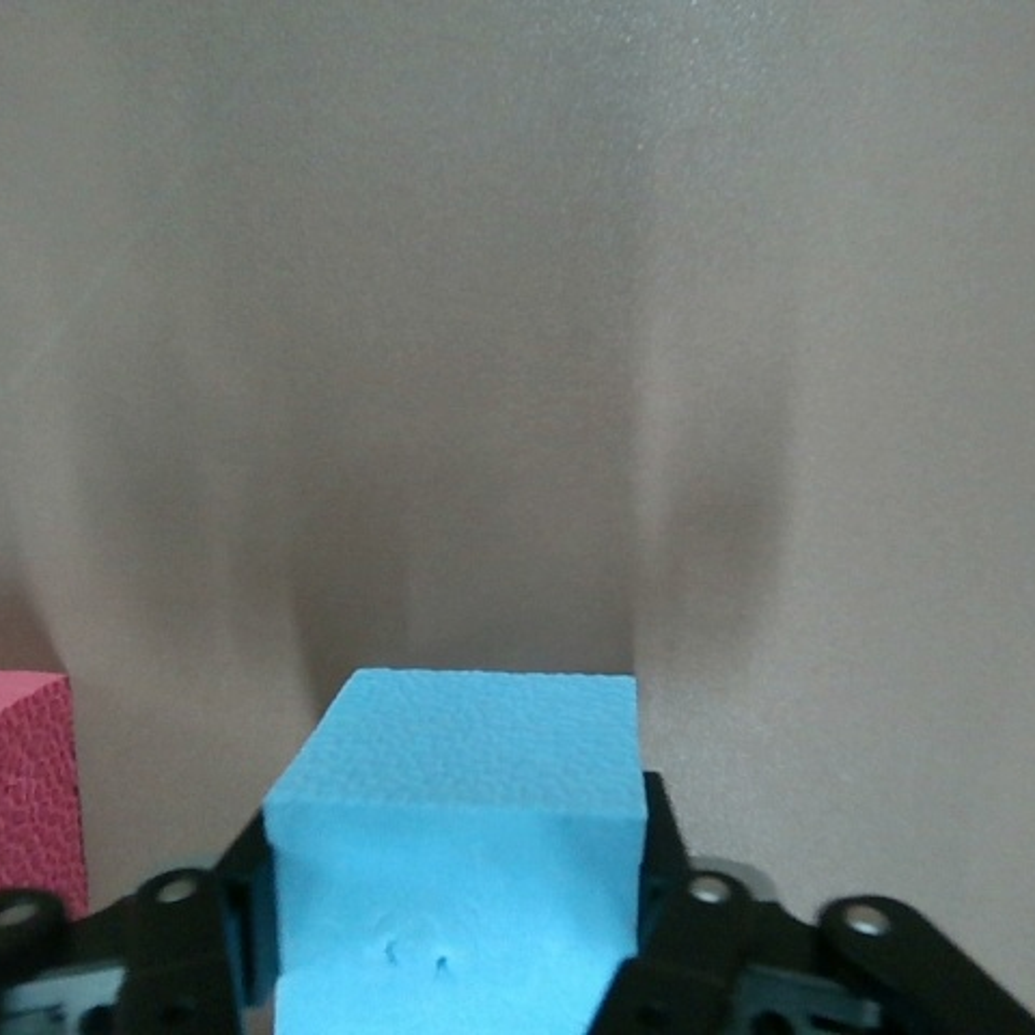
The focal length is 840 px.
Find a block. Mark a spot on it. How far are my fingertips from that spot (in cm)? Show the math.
Where the fingertips would meet: at (471, 842), depth ≈ 16.4 cm
Block: at (458, 818), depth ≈ 12.2 cm
Forward = object depth - fingertip depth = 12.2 - 16.4 = -4.2 cm
Right of the fingertips ≈ 0.1 cm
Down from the fingertips ≈ -1.9 cm
Straight-line distance = sqrt(forward^2 + right^2 + down^2) = sqrt((-4.2)^2 + 0.1^2 + (-1.9)^2) = 4.6 cm
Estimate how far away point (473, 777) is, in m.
0.13
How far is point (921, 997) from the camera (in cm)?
9.2
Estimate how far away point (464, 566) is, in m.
0.17
